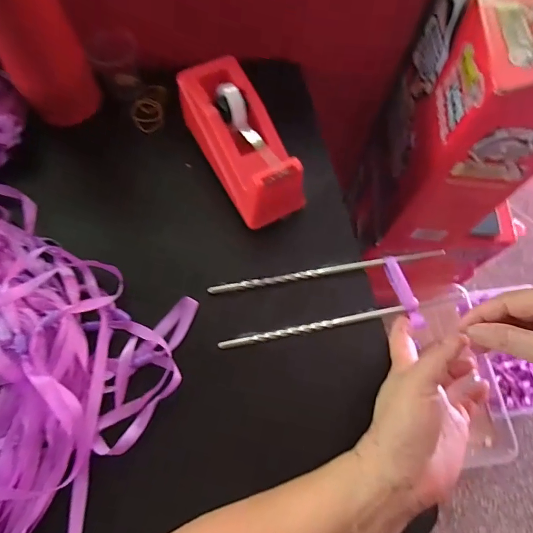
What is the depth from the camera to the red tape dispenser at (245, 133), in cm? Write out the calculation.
Edges: (196, 65), (286, 216)
Actual size across the view ≈ 16.3 cm
Size in pixels = sqrt((286 - 196)^2 + (216 - 65)^2) = 176 px
Focal length ≈ 390 px
Depth = focal length * actual size / size in pixels = 390 * 16.3 / 176 = 36.1 cm
